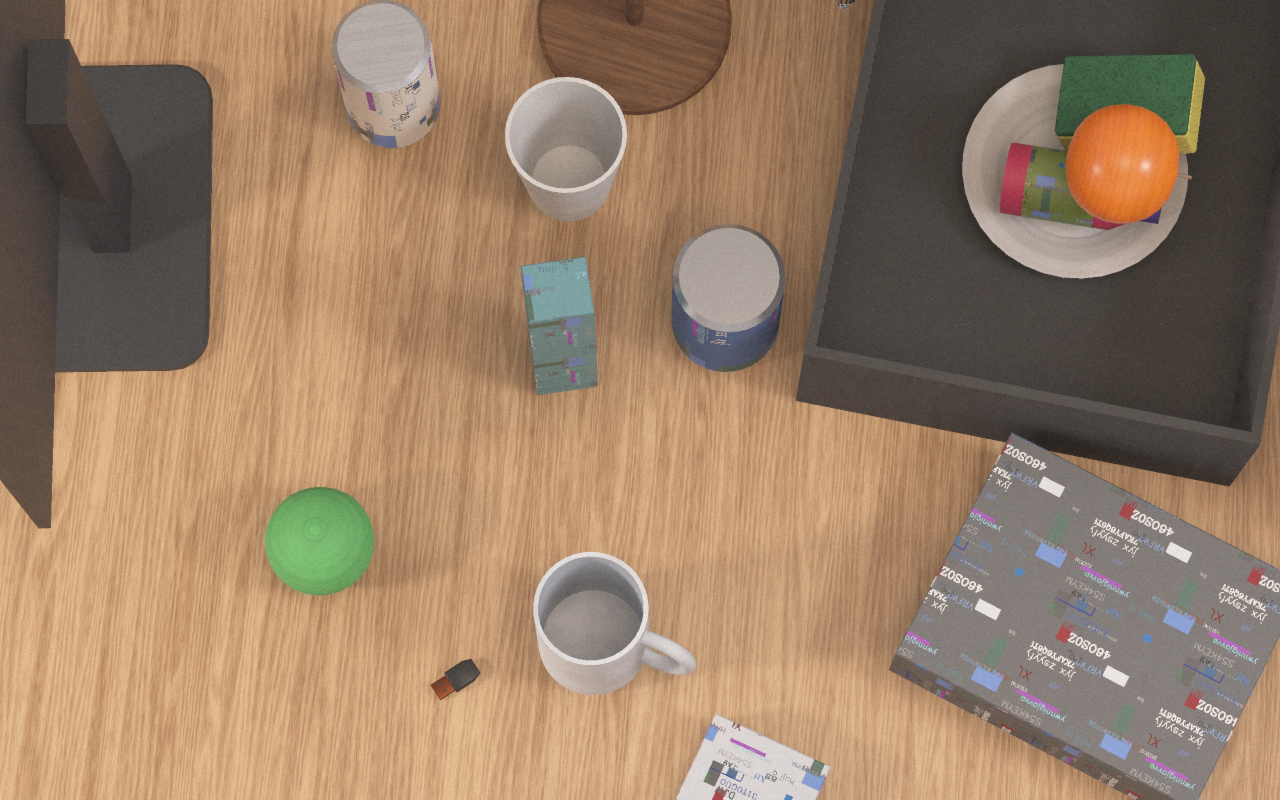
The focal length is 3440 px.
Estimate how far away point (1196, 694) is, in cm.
223.3
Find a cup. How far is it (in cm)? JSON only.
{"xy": [566, 145], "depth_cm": 238.8}
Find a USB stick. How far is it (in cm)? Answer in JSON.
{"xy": [456, 678], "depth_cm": 229.1}
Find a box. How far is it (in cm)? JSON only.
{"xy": [560, 325], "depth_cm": 218.8}
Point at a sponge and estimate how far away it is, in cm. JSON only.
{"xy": [1135, 86], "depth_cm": 232.9}
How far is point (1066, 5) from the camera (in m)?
2.416
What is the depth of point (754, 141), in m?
2.394
